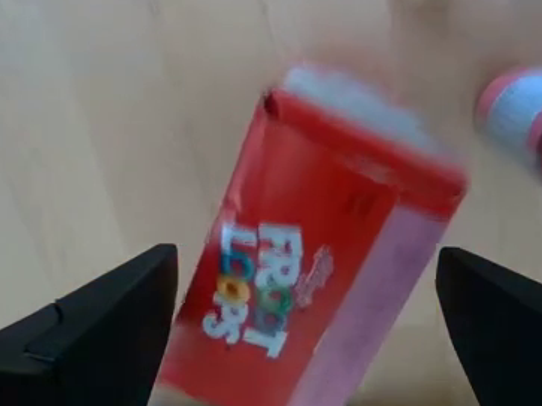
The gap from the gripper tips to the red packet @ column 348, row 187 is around 2.9 cm.
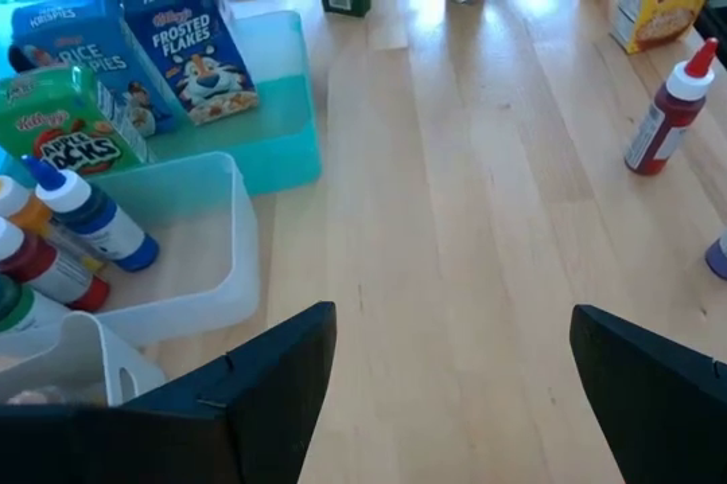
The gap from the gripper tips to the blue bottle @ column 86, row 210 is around 31.1 cm.
